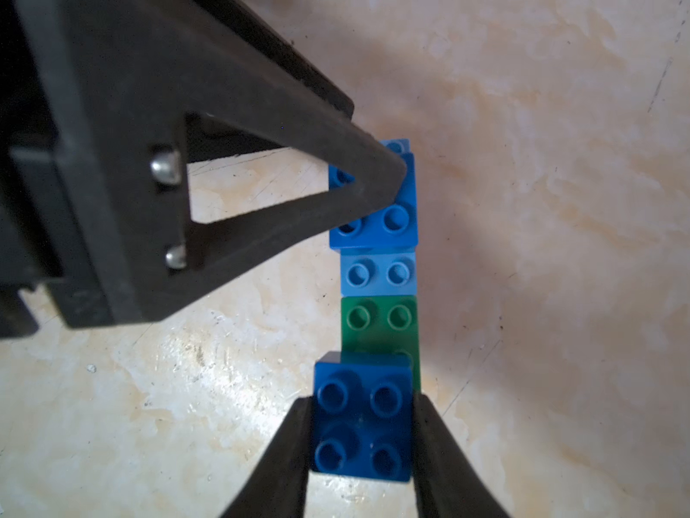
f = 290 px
The camera is separated from point (673, 491) by 15.8 cm.
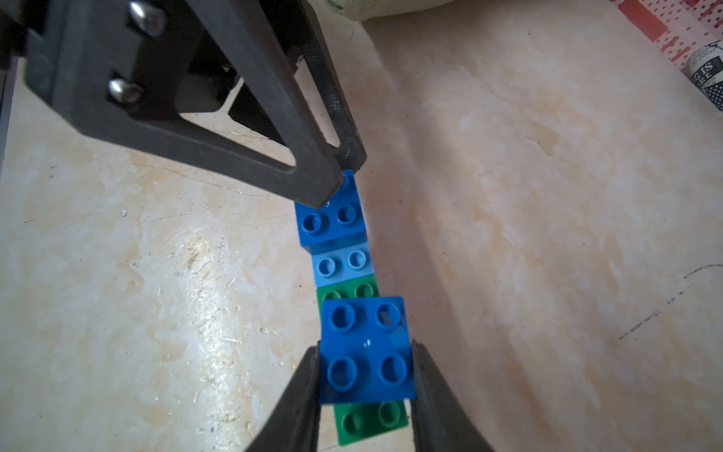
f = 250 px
The camera is separated from point (208, 395) by 18.1 cm.
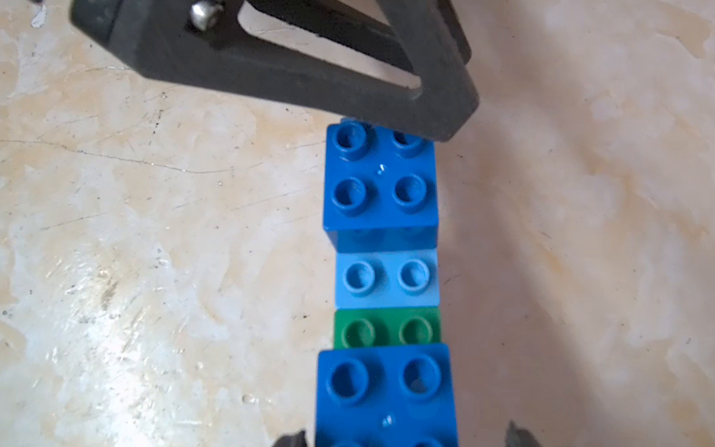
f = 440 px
The camera is separated from point (173, 253) by 22.8 cm.
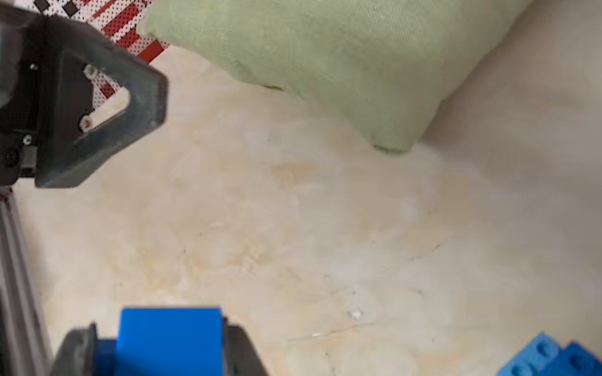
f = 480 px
The camera is separated from point (430, 236) by 43.1 cm.
